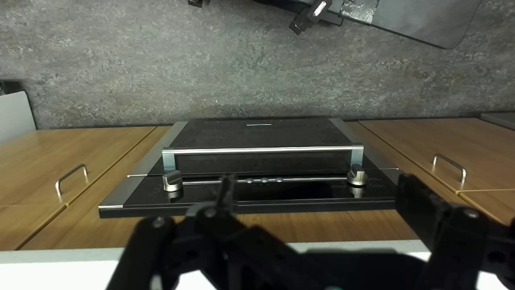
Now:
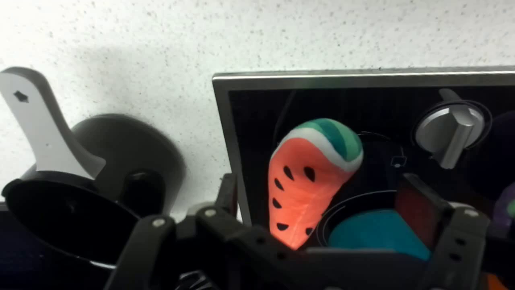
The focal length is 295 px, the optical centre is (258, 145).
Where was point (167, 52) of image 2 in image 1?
out of view
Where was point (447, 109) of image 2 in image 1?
out of view
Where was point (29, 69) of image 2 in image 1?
out of view
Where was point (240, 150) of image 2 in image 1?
out of view
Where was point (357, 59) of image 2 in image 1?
out of view
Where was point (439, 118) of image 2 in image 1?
out of view
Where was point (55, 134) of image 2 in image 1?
out of view
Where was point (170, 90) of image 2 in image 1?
out of view
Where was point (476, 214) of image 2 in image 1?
on the gripper
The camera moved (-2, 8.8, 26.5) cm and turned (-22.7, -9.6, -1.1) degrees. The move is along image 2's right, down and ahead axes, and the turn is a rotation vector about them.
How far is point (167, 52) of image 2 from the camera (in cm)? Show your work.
In image 1: out of view, so can't triangulate
Estimated depth ≈ 20.6 cm
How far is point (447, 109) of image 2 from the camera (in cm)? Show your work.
In image 1: out of view, so can't triangulate
Estimated depth ≈ 19.3 cm
